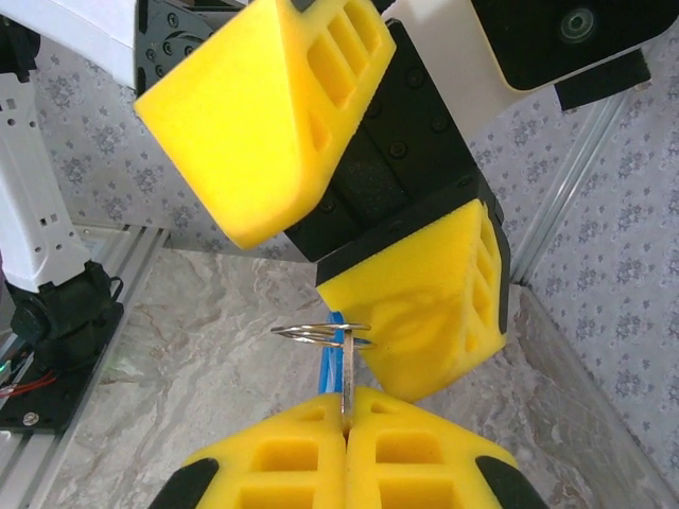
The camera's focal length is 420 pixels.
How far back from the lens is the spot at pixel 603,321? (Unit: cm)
68.6 centimetres from the camera.

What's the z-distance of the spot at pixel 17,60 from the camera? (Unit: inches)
The camera is 13.3 inches from the spot at pixel 17,60.

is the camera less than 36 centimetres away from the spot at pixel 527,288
no

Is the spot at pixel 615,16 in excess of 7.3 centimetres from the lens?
yes

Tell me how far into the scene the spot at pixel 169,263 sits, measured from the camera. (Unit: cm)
Around 70.2 centimetres.

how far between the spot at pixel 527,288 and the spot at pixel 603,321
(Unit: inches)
Somewhere around 7.3 inches.

